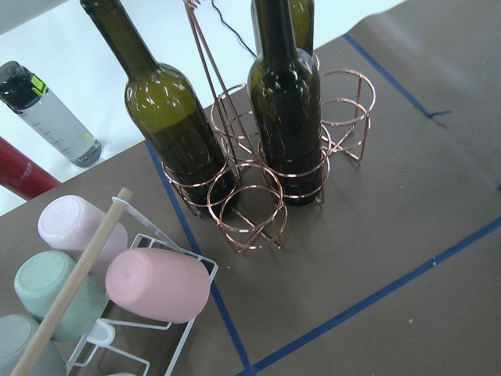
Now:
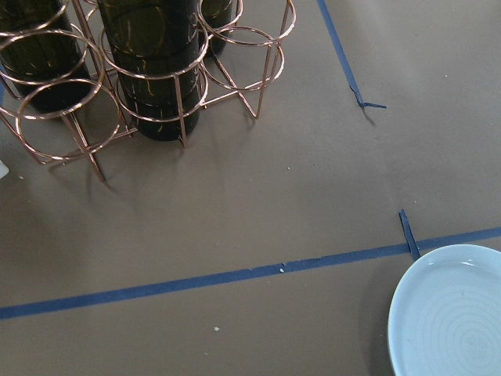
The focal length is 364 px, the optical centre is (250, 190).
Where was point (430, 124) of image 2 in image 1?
[489, 109]
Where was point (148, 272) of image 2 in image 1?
[344, 298]
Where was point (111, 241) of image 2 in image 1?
[309, 287]
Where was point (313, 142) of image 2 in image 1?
[409, 160]
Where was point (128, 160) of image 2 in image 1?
[289, 227]
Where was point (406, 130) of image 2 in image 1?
[473, 121]
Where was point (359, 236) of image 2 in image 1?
[478, 216]
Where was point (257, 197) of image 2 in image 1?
[390, 217]
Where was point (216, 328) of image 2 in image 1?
[410, 320]
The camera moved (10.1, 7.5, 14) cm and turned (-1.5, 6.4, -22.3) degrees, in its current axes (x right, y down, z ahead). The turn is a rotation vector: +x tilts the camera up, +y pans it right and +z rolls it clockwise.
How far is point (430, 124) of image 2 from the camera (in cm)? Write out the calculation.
Match in image 1: (489, 109)
Lens distortion: small
Without the rotation = (489, 109) rotated by (1.5, -6.4, 22.3) degrees = (449, 188)
Parallax in y = 188 - 124 = 64 px
Pixels from centre = 188 - 190 = -2 px
Depth = (focal length * move down - pixels from centre * move ahead) / parallax = (364 * 7.5 - (-2) * 14) / 64 = (2730 - (-28)) / 64 = 2758 / 64 = 43.1 cm
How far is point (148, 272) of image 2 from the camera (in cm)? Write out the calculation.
Match in image 1: (344, 298)
Lens distortion: small
Without the rotation = (344, 298) rotated by (1.5, -6.4, 22.3) degrees = (257, 305)
Parallax in x = 257 - 148 = 109 px
Pixels from centre = 257 - 250 = 7 px
Depth = (focal length * move right - pixels from centre * move ahead) / parallax = (364 * 10.1 - 7 * 14) / 109 = (3676.4 - 98) / 109 = 3578.4 / 109 = 32.8 cm
